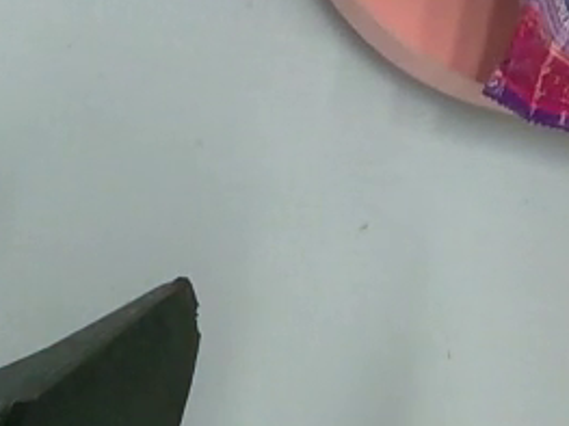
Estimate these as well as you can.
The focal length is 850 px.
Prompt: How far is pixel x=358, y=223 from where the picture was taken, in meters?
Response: Approx. 0.314m.

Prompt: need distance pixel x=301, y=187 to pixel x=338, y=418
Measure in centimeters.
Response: Approx. 8.4cm.

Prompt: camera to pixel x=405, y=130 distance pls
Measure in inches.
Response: Approx. 13.1in.

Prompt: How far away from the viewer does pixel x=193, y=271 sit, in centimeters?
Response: Approx. 29.6cm.

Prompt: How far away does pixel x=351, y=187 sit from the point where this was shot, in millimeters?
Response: Approx. 318mm.

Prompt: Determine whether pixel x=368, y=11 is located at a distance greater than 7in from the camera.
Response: Yes.

